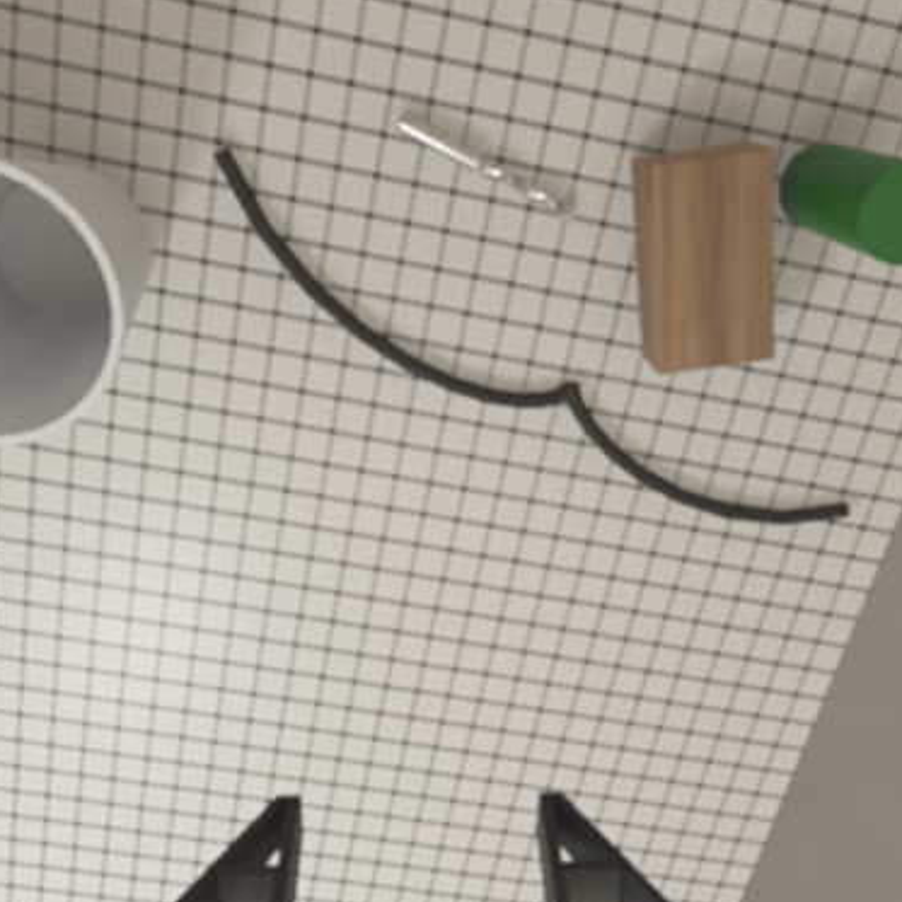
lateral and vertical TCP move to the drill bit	Right: 2.3 centimetres, up: 3.1 centimetres
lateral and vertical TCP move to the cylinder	Right: 14.3 centimetres, up: 3.0 centimetres
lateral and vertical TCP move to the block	Right: 10.4 centimetres, up: 0.3 centimetres
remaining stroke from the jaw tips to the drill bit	29.8 centimetres
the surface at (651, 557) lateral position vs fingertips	Right: 10.1 centimetres
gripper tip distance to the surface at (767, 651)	38.0 centimetres
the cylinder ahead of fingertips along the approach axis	22.9 centimetres
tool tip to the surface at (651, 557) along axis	29.3 centimetres
